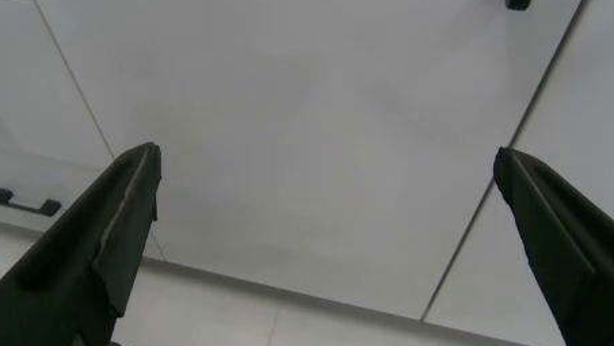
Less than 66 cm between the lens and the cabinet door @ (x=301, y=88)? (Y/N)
Y
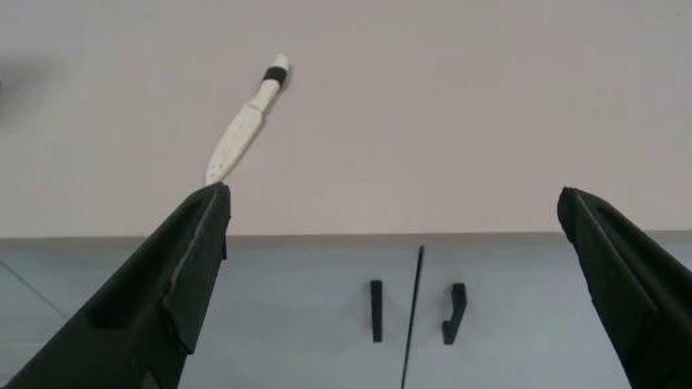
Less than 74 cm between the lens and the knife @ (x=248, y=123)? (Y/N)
Y
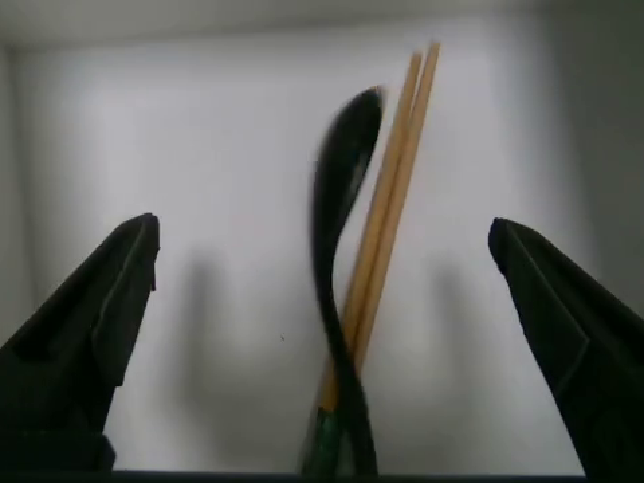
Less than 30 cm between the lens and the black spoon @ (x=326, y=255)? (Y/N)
Y
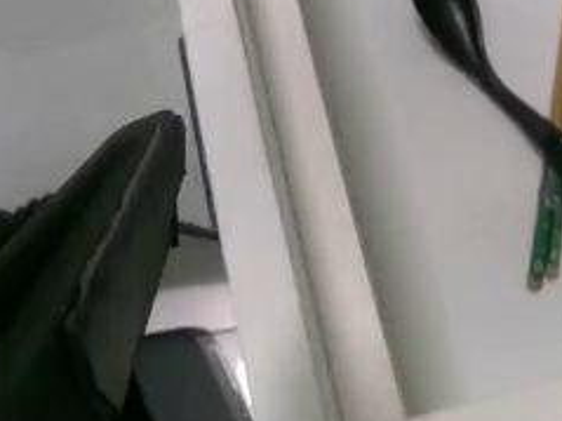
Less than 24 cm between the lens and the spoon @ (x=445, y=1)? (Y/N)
N
